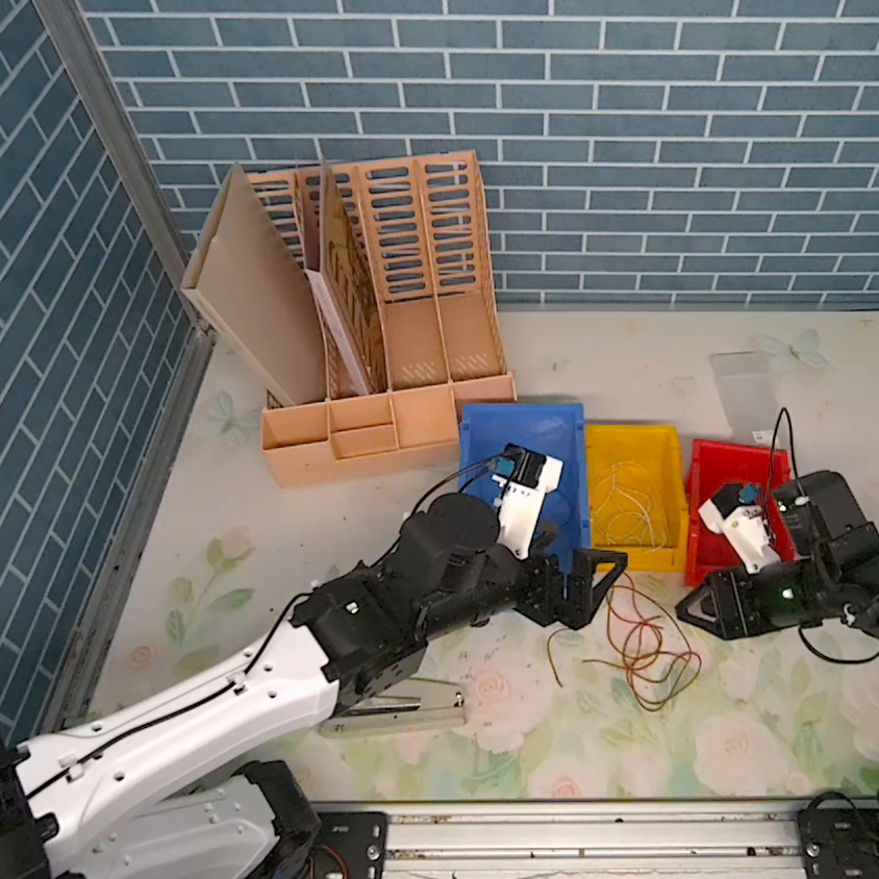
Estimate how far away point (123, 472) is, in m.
1.044
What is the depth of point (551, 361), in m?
1.167
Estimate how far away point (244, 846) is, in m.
0.605
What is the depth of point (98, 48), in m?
0.934
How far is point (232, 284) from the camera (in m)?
0.993
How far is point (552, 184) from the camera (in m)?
1.095
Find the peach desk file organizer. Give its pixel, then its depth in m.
(417, 234), 1.116 m
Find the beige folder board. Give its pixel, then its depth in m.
(244, 267), 0.990 m
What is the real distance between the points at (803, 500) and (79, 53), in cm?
95.1
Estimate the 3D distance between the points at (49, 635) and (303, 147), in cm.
68.1
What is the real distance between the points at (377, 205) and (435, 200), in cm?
8.2
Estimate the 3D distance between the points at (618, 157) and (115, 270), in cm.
70.2
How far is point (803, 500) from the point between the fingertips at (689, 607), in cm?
21.2
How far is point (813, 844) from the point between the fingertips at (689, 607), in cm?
24.8
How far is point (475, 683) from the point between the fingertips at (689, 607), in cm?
25.6
